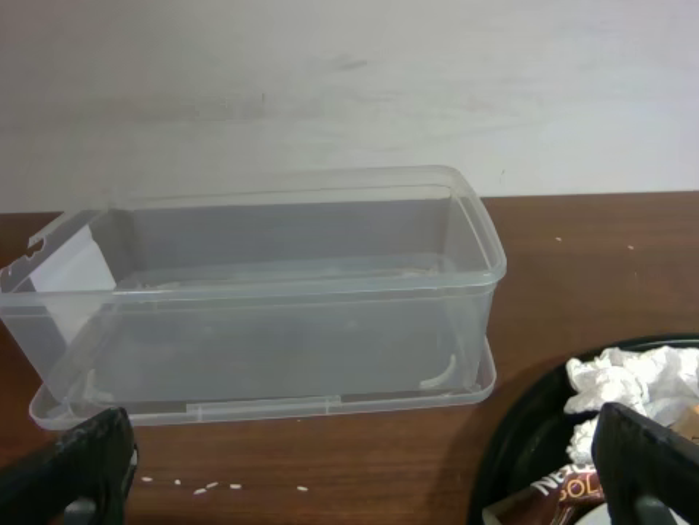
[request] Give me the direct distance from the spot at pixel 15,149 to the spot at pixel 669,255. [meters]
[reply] 0.781 m
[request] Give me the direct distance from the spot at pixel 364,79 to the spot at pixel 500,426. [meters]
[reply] 0.421 m
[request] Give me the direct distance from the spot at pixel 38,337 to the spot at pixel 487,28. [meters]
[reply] 0.508 m
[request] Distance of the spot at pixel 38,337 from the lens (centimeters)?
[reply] 29.2 cm
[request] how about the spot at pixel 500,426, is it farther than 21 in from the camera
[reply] no
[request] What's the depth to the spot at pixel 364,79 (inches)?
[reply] 21.7 in
